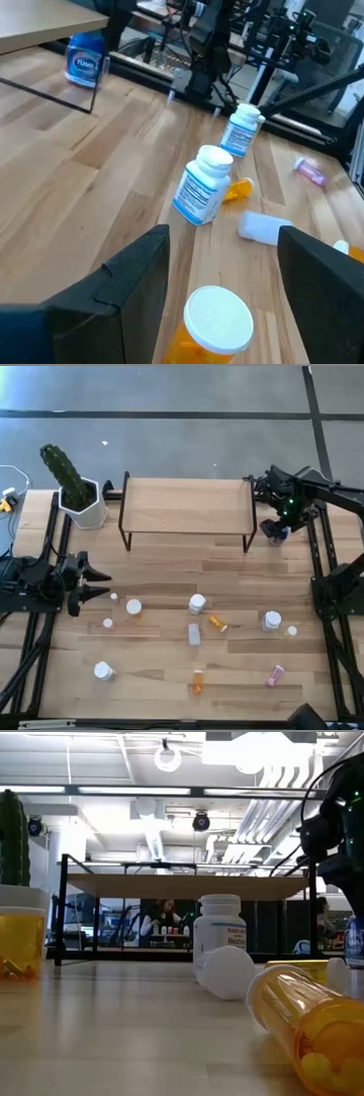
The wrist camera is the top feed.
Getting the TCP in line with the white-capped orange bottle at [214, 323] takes 0.1 in left and 3.6 in down.
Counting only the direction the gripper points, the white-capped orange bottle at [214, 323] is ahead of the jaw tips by 2.4 in.
